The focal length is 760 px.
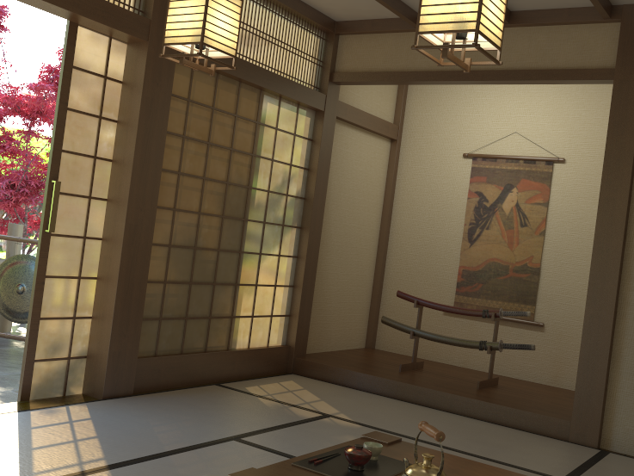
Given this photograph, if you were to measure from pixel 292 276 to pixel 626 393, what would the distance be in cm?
275

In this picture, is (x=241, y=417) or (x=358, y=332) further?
(x=358, y=332)

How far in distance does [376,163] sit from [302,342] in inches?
77.8

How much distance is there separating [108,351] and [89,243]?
68cm

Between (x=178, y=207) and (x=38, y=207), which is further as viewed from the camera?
(x=38, y=207)

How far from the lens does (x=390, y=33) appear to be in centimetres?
623

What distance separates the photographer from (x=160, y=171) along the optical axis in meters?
4.92

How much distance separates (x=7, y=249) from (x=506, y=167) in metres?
4.76

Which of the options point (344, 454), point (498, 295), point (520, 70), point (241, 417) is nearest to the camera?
point (344, 454)

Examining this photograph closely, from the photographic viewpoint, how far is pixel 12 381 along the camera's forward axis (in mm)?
5331

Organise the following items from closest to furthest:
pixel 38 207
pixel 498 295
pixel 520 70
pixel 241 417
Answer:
pixel 241 417 → pixel 520 70 → pixel 498 295 → pixel 38 207

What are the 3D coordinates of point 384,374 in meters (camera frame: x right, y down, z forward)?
(0.55, 1.10, 6.18)

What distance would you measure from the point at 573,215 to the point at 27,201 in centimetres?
546

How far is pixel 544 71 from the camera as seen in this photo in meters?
5.47

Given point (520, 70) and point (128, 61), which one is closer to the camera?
point (128, 61)

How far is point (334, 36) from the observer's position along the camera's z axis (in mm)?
6434

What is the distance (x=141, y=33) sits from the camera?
467 centimetres

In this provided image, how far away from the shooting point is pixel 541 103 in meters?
6.89

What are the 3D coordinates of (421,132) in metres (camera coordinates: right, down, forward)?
(1.04, -1.04, 7.51)

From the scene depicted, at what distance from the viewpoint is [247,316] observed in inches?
236

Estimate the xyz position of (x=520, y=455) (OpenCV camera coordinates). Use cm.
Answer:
(123, 132, 461)

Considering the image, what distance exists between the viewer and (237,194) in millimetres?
5741

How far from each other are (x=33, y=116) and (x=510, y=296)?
17.3 feet
